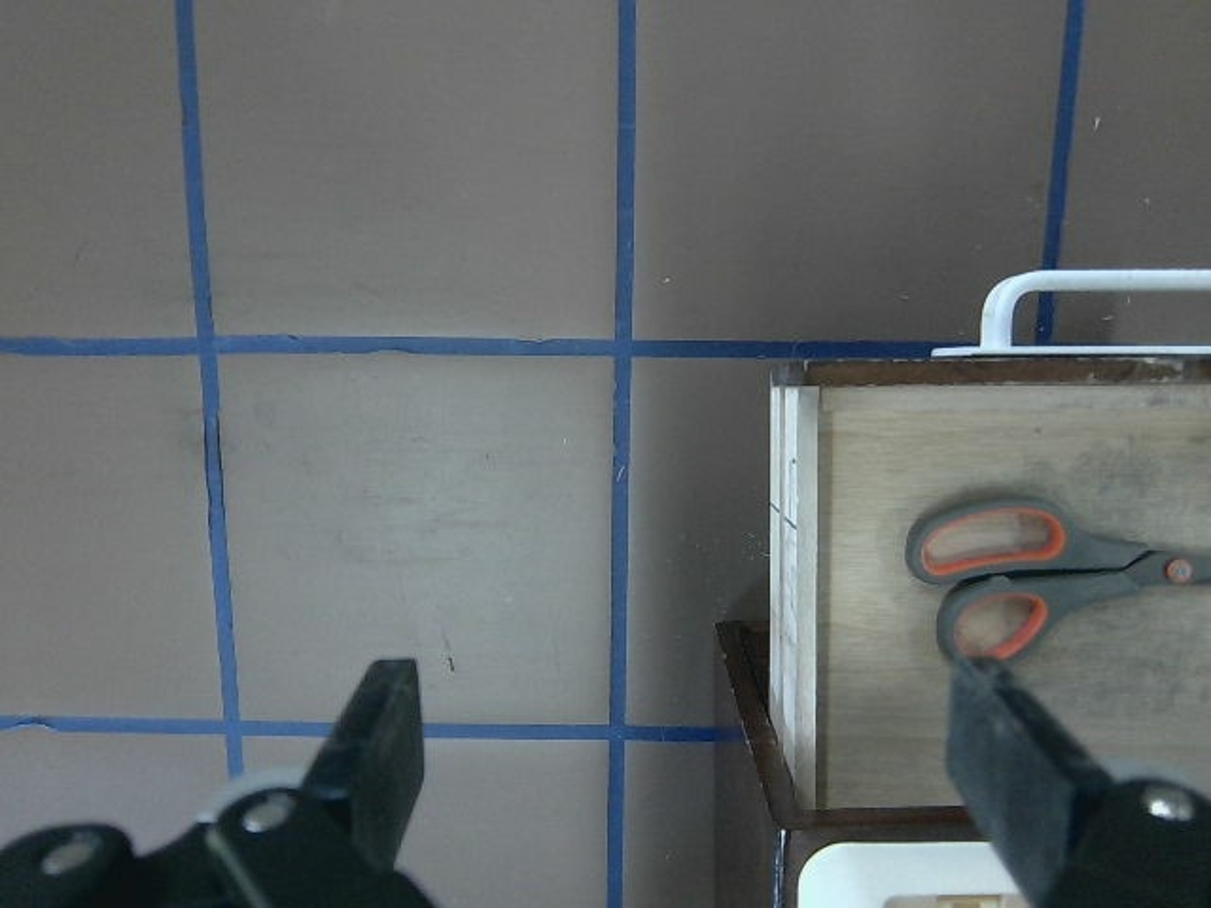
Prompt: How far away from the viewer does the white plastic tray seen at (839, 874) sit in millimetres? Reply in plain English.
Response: Roughly 323 mm from the viewpoint.

